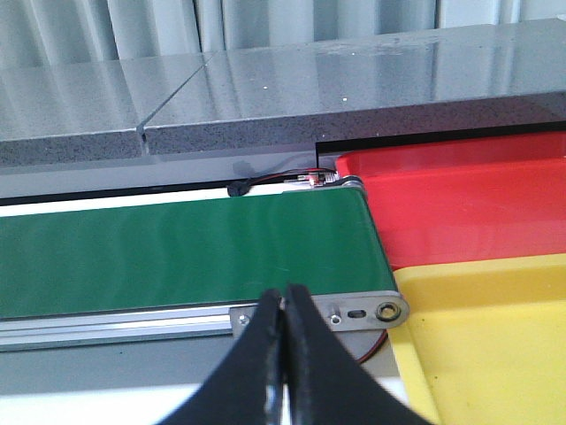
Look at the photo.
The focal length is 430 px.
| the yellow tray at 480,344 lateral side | right |
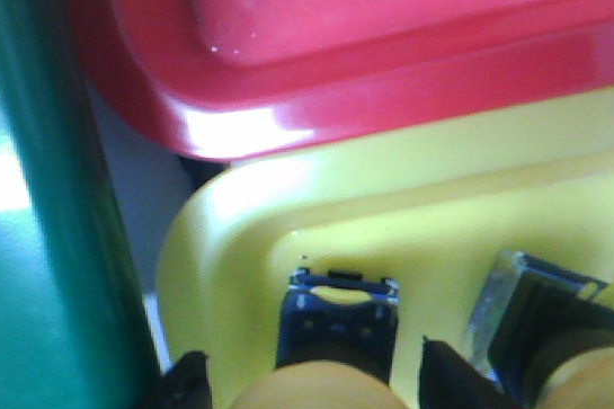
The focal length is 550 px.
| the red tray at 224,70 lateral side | left |
